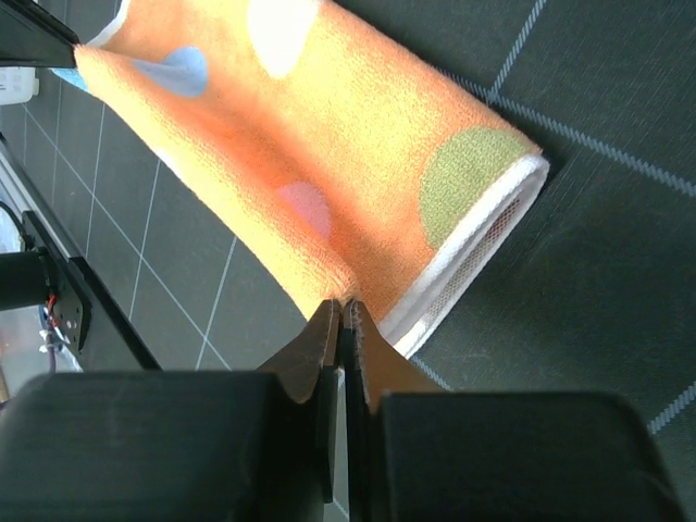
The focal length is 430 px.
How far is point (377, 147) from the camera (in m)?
0.16
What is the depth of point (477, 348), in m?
0.17
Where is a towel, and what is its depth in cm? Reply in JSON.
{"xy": [363, 176], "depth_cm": 16.9}
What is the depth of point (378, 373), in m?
0.08
